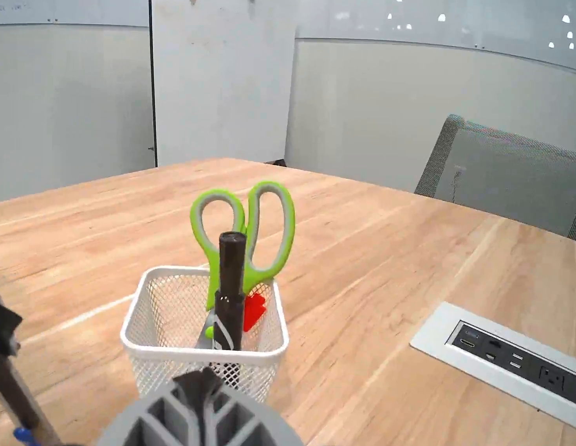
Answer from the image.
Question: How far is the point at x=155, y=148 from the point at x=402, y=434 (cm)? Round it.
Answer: 215 cm

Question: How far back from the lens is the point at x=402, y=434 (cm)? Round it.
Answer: 29 cm

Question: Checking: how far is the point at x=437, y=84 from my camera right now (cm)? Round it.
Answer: 250 cm

